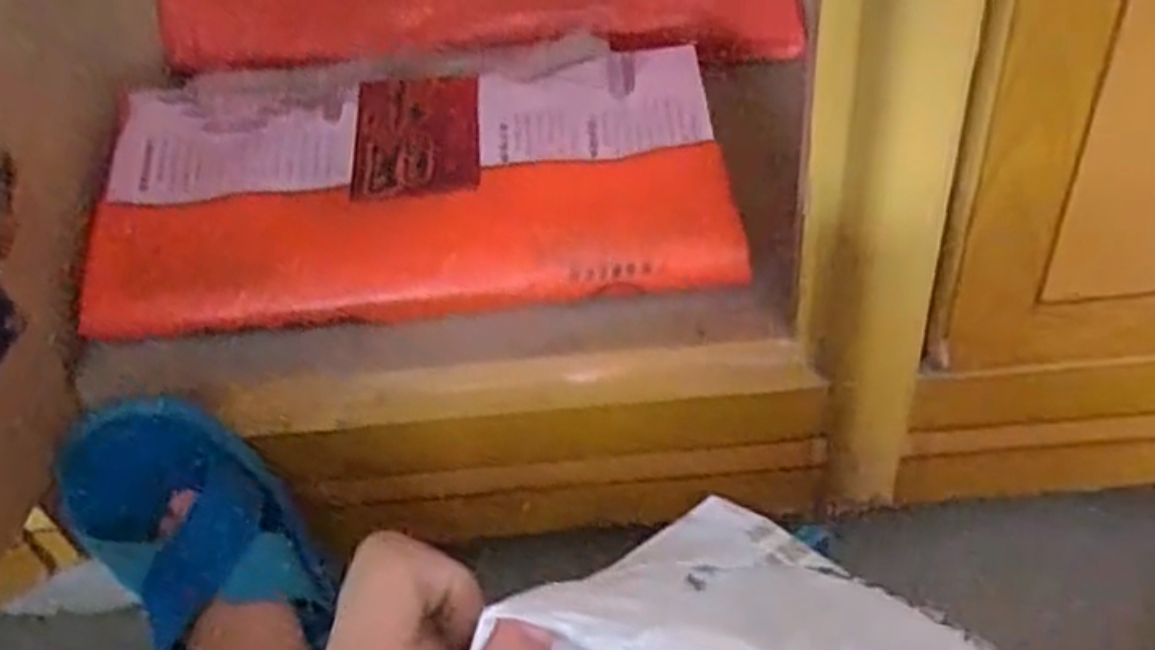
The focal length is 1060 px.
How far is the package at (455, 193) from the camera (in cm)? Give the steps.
Opposite edges: (95, 218), (728, 172)
Physical size ≈ 32.1 cm
Size in pixels = √((728 − 95)² + (218 − 172)²) = 635 px
Distance from the camera = focal length × physical size ÷ size in pixels = 1060 × 32.1 ÷ 635 = 53.6 cm
